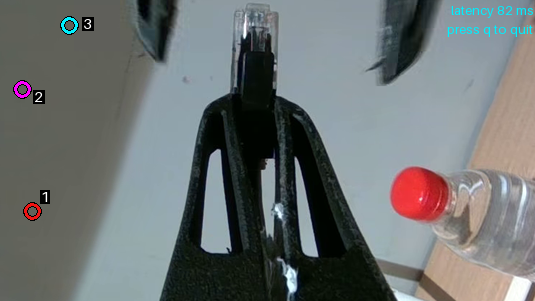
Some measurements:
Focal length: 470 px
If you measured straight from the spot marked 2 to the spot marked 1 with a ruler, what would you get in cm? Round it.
About 12 cm
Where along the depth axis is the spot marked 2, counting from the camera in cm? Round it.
About 41 cm
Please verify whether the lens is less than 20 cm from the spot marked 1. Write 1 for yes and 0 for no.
0
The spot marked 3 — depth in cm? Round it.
About 42 cm
